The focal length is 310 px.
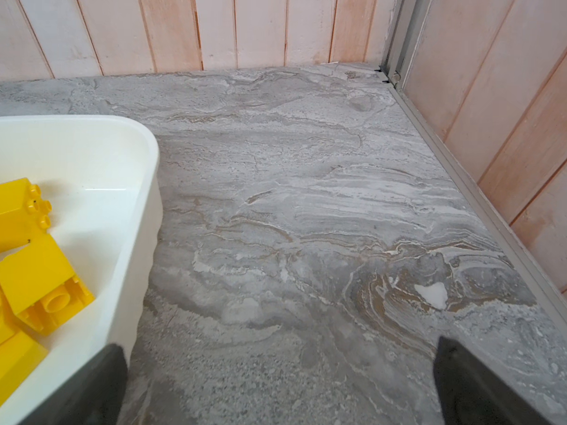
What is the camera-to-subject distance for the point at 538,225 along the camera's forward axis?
0.974 ft

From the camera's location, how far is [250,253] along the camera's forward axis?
9.27 inches

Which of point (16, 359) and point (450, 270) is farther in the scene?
point (450, 270)

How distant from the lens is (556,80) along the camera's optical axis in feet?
0.861

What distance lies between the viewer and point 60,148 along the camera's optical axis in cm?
23.2

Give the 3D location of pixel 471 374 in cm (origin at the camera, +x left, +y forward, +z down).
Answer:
(-4.7, 8.3, 3.7)

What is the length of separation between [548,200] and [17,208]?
1.394ft

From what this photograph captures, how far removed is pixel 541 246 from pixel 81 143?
40.2cm

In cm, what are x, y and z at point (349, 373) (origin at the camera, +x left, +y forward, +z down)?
(-3.8, 19.2, 8.6)

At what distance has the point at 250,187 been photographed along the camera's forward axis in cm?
27.6

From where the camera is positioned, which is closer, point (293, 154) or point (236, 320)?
point (236, 320)

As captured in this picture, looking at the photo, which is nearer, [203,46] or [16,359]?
[16,359]

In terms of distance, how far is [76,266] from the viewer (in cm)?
22.0

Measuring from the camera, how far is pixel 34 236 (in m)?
0.231

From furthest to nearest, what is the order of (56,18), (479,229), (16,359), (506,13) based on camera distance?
(56,18)
(506,13)
(479,229)
(16,359)

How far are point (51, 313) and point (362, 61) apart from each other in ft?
1.521

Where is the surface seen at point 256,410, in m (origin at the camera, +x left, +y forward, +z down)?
(0.015, 0.179, 0.099)

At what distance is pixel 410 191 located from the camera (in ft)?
0.922

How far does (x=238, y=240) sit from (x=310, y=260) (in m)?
0.057

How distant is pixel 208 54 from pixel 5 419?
400mm

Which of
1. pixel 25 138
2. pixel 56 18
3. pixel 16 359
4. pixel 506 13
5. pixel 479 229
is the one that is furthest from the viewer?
pixel 56 18

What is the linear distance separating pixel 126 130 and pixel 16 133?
0.082 meters

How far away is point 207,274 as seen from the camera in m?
0.224
